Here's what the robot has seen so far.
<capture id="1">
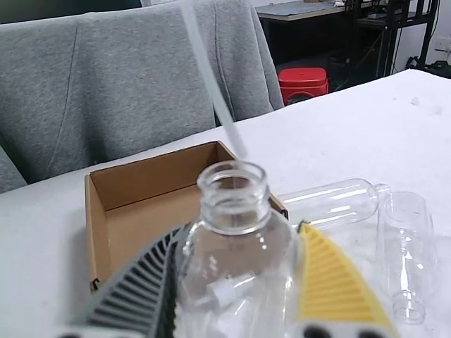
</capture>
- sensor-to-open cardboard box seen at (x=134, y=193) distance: 0.374 m
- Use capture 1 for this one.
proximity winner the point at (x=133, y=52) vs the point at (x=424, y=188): the point at (x=424, y=188)
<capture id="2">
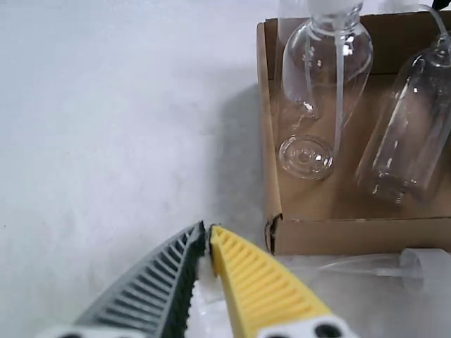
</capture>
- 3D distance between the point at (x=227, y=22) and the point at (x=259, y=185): 0.193 m
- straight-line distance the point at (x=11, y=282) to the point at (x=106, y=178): 0.096 m
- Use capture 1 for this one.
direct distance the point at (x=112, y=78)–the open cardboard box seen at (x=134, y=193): 0.200 m
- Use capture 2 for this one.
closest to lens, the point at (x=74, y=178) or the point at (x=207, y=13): the point at (x=74, y=178)
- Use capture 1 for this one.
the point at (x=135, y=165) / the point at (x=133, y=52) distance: 0.206 m
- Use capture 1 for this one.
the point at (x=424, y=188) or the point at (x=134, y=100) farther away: the point at (x=134, y=100)
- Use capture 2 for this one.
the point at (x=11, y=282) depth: 0.223 m
